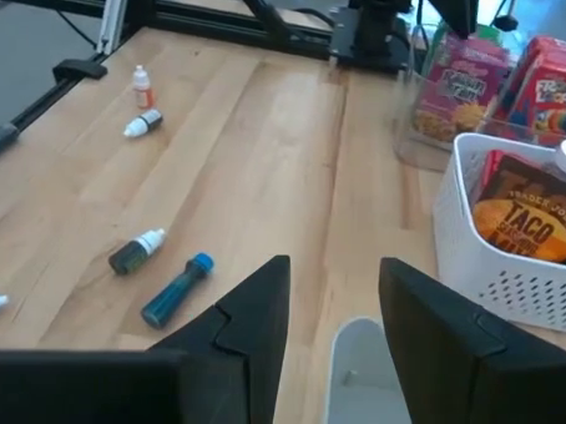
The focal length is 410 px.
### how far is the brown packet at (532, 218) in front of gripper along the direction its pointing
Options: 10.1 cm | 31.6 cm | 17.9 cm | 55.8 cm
17.9 cm

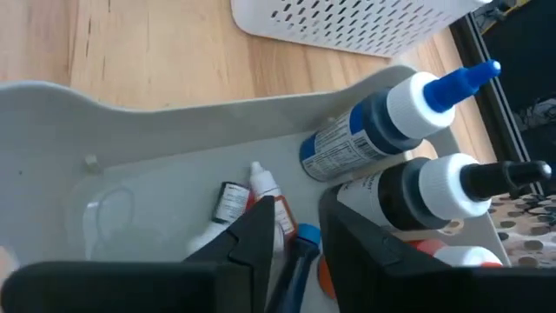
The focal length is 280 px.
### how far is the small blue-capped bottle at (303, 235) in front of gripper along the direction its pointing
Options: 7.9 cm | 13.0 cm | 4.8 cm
4.8 cm

